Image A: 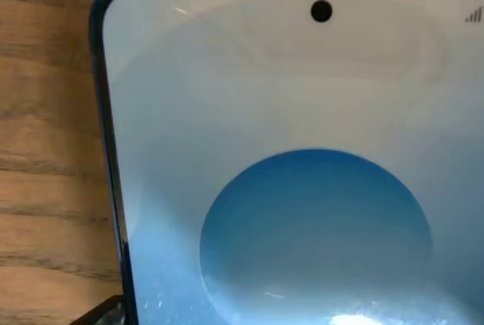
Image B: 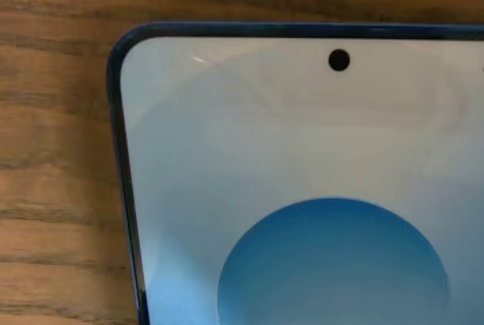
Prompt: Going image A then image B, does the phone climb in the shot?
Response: no

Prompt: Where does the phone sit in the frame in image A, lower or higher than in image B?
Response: higher

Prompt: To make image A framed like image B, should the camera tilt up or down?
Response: up

